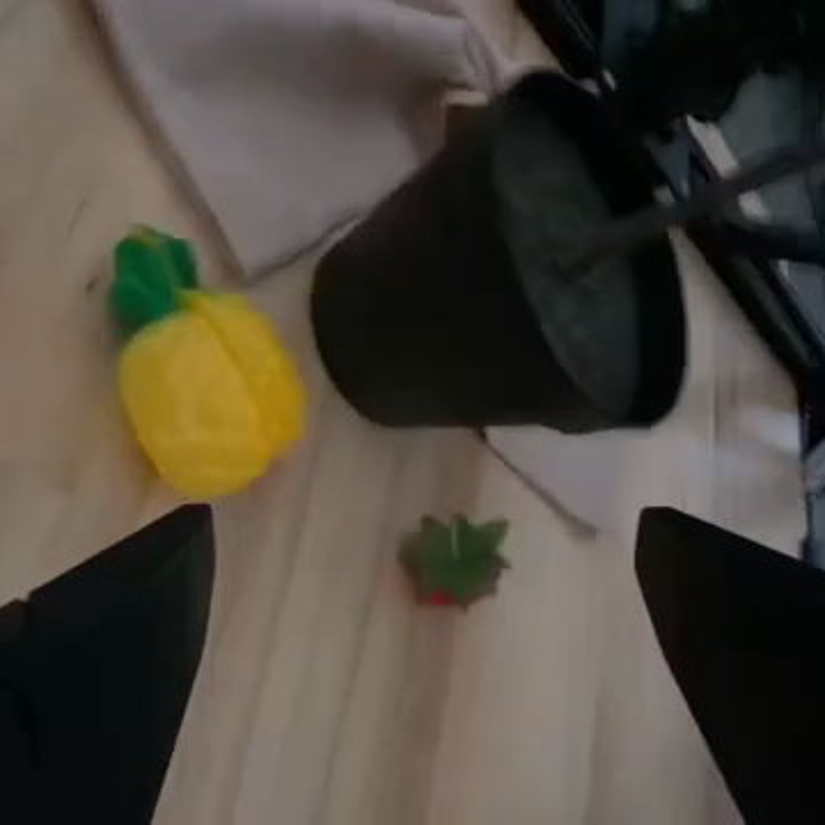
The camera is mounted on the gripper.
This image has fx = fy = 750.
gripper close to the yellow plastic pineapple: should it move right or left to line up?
Left.

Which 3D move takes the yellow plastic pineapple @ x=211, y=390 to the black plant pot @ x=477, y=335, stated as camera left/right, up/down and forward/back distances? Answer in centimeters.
Right: 7.3 cm; up: 1.7 cm; forward: 2.7 cm.

